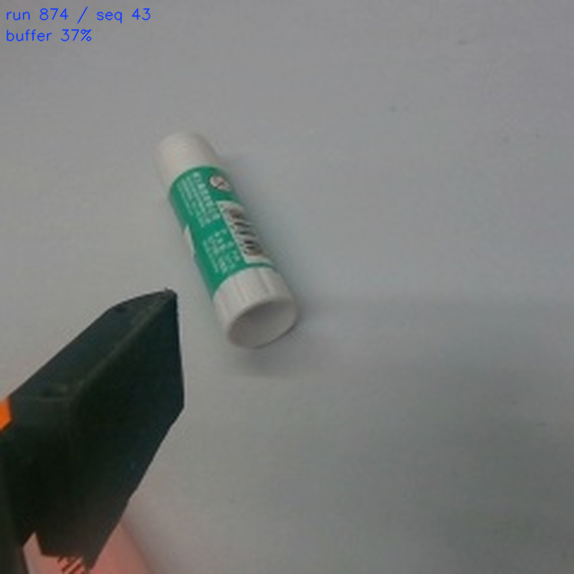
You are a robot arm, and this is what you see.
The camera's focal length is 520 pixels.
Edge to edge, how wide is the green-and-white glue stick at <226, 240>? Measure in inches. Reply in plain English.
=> Roughly 0.9 in.
